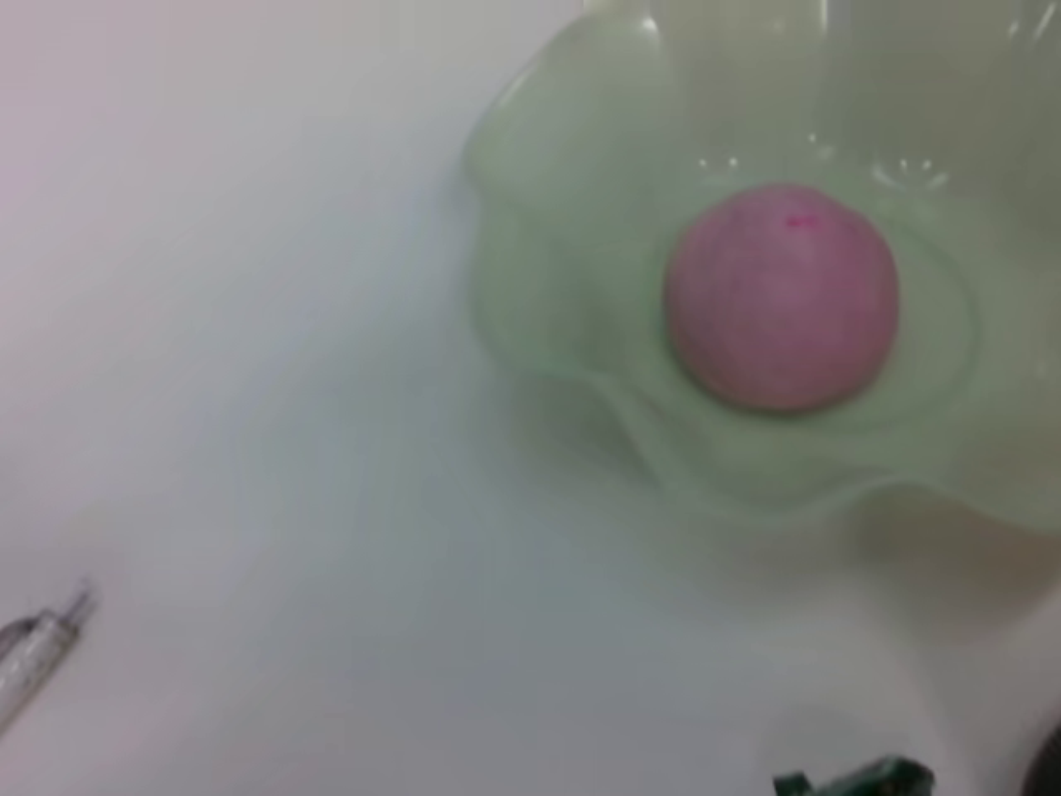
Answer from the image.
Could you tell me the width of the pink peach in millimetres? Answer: Roughly 65 millimeters
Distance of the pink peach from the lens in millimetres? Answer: Roughly 266 millimeters
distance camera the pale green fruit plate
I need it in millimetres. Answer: Roughly 292 millimeters
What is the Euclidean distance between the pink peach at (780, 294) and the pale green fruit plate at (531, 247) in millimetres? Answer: Roughly 73 millimeters
